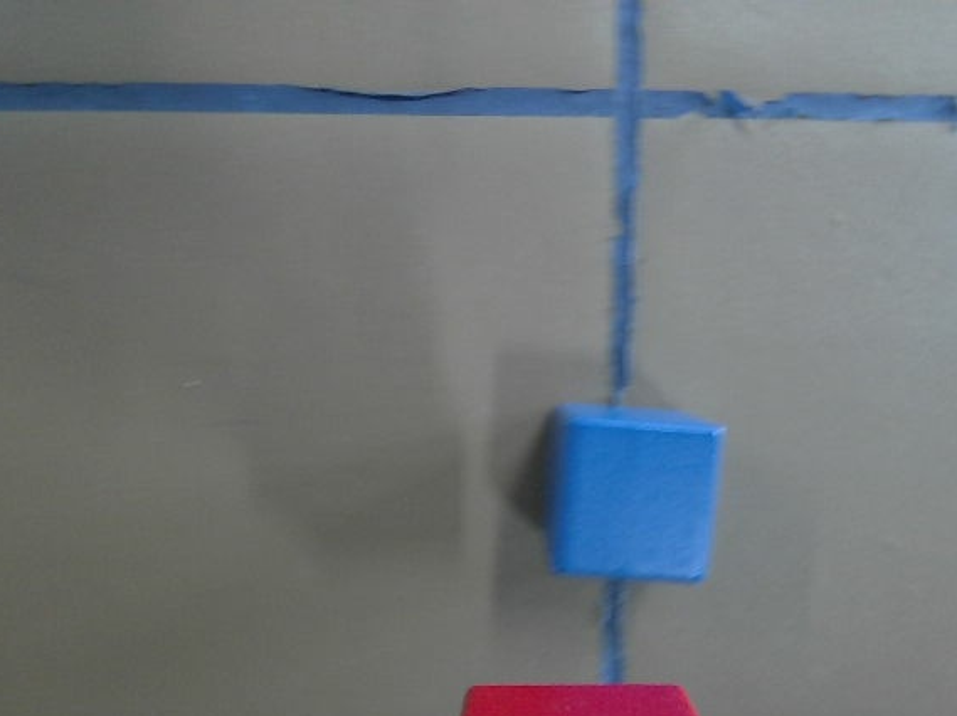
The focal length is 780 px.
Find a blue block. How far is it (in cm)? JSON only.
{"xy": [634, 478], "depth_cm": 24.8}
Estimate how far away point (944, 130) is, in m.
0.29
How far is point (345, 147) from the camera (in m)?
0.28
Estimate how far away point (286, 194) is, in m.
0.28
